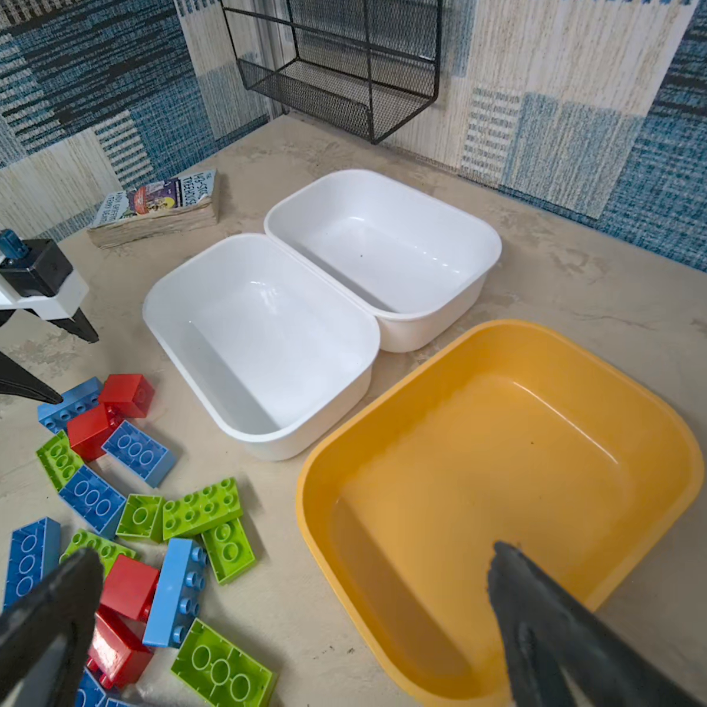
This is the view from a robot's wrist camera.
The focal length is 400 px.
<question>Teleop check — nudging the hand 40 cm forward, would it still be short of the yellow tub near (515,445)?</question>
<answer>nope</answer>
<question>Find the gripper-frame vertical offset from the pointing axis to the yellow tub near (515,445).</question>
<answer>12.7 cm down</answer>
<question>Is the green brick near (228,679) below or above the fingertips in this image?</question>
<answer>below</answer>
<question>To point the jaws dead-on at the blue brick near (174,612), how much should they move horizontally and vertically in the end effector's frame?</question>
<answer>8.1 cm left and 18.8 cm down</answer>
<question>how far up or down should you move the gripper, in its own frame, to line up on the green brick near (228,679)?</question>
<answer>20.4 cm down</answer>
